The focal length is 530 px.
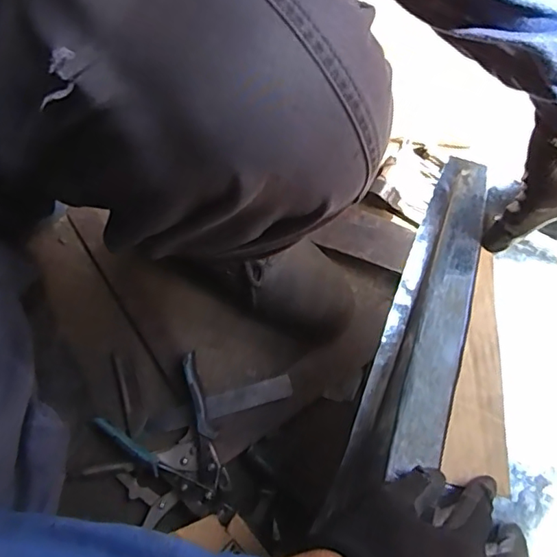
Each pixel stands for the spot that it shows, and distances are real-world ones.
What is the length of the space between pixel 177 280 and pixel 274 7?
52.5cm

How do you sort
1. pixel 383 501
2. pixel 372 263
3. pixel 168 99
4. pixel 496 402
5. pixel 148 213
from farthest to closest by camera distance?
pixel 372 263 → pixel 496 402 → pixel 383 501 → pixel 148 213 → pixel 168 99

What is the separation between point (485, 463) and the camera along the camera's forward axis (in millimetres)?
408

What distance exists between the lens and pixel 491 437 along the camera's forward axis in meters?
0.41

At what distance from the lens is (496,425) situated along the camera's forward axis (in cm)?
41.6

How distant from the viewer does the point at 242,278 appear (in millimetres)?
616

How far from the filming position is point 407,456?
1.363 ft

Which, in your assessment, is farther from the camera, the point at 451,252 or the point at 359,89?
the point at 451,252

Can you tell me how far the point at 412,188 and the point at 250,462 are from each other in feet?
1.34

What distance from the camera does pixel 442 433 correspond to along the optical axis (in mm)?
412

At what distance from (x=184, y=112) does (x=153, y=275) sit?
1.681 feet

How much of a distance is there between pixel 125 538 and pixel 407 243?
525 mm

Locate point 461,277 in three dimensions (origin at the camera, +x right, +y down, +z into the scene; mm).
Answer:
(155, -1, 450)

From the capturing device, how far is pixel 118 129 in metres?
0.23

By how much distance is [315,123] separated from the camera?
0.709ft

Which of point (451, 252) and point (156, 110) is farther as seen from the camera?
point (451, 252)

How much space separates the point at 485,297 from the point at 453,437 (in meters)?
0.12

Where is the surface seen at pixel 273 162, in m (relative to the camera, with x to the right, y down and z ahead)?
(-0.002, -0.049, 0.222)

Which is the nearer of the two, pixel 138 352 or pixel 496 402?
pixel 496 402

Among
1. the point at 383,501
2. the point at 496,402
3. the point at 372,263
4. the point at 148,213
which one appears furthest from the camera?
the point at 372,263

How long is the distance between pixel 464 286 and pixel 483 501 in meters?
0.17

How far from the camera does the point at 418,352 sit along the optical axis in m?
0.44

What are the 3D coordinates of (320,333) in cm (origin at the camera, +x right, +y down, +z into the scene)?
(5.1, 6.7, 64.8)
